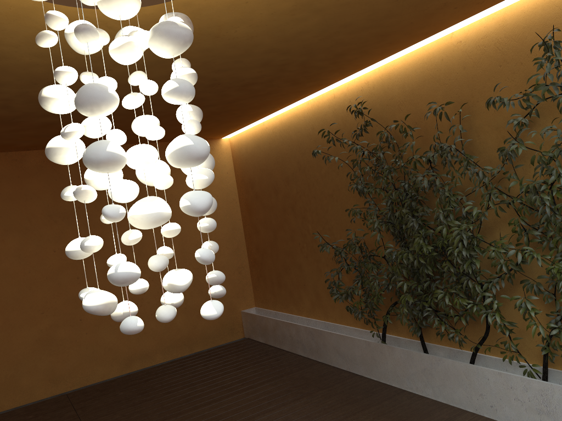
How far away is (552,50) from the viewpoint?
3.20 m

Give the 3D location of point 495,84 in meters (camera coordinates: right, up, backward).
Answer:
(1.57, 0.93, -3.58)

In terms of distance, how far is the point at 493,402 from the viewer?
3.67m

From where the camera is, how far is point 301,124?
5.73 m

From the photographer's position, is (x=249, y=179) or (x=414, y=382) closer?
(x=414, y=382)

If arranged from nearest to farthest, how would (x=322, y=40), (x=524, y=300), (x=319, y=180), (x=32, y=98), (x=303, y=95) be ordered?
1. (x=524, y=300)
2. (x=322, y=40)
3. (x=32, y=98)
4. (x=303, y=95)
5. (x=319, y=180)

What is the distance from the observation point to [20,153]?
591 centimetres

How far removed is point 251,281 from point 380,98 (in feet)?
12.4

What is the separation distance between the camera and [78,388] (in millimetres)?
6045

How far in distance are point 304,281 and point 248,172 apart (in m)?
1.83

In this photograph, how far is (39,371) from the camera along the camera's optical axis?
19.2 ft

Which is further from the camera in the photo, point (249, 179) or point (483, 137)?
point (249, 179)

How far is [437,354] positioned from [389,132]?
6.69 feet

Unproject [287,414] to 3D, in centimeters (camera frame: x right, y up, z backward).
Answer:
(6, -182, -432)

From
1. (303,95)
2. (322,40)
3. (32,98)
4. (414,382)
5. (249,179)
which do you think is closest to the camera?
(322,40)

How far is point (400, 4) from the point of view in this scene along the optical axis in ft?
10.1

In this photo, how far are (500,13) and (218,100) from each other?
2616 mm

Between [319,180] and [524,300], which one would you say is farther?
[319,180]

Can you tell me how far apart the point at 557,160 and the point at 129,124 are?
4172 mm

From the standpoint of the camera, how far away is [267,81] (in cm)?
444

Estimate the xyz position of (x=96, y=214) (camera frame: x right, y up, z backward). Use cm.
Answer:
(-239, -5, -632)

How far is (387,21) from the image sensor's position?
3356 millimetres

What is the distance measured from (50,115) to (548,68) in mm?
4037
